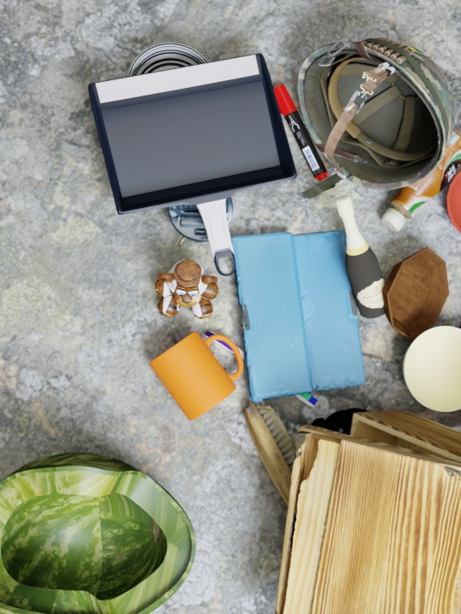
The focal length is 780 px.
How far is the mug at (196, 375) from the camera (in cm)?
106.4
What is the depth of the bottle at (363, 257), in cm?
107.2
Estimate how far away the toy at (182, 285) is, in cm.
104.8
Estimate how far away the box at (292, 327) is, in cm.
110.2
